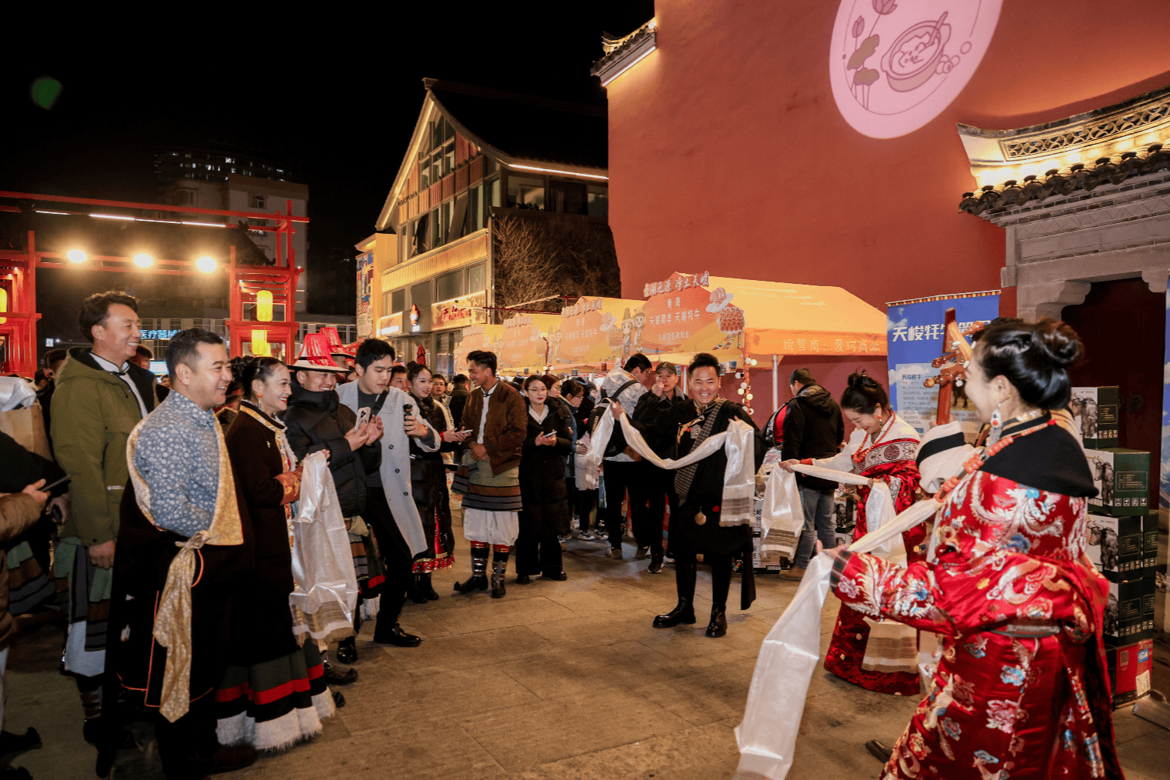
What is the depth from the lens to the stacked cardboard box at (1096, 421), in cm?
390.0
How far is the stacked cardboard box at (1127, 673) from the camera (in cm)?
383.2
